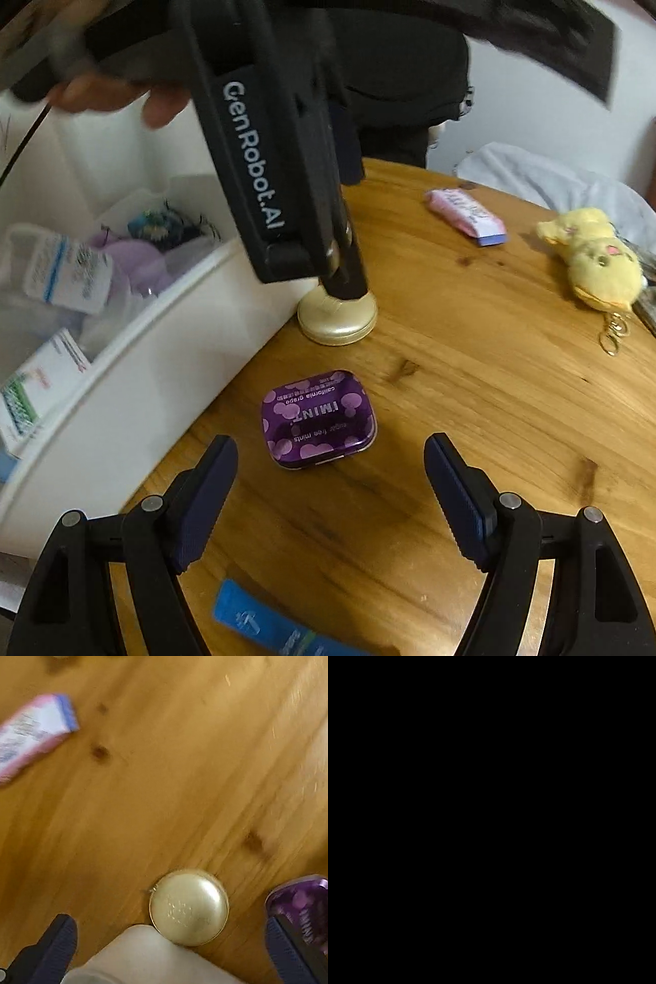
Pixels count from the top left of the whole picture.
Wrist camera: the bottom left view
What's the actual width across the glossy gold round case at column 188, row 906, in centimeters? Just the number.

6.2

